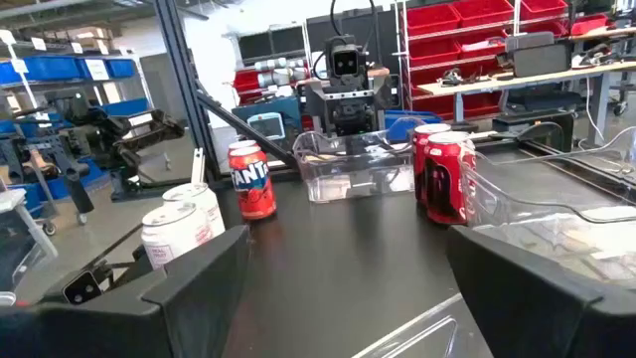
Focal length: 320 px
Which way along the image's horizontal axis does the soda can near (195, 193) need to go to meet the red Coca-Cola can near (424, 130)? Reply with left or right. right
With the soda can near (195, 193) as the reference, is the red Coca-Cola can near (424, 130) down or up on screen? up
